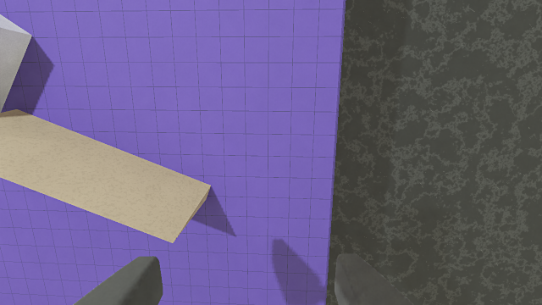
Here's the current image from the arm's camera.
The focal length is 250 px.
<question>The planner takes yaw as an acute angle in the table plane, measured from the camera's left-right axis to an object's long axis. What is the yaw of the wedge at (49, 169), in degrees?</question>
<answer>22</answer>
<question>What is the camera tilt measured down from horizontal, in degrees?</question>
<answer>77</answer>
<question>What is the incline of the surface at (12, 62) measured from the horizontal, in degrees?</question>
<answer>90</answer>
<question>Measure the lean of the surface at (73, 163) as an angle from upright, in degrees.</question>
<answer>12</answer>
